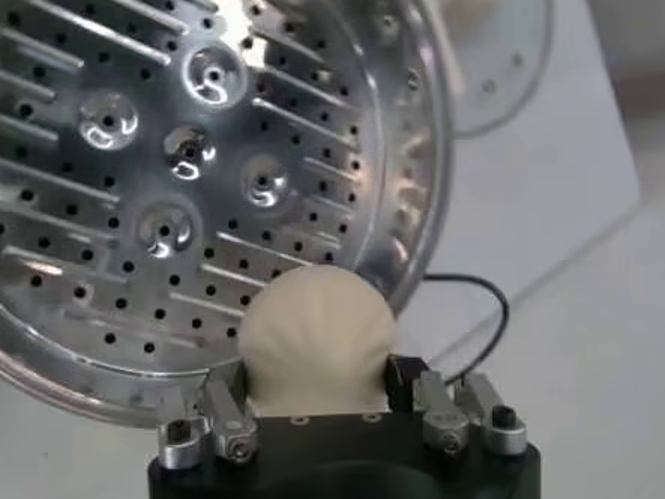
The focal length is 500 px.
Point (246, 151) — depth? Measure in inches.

12.8 inches

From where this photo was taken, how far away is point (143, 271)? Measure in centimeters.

30.2 centimeters

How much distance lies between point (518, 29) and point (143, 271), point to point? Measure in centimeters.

50.4 centimeters

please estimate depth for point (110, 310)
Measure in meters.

0.295 meters

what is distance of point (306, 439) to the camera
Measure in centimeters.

14.9 centimeters

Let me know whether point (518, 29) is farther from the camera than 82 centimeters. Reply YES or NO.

NO

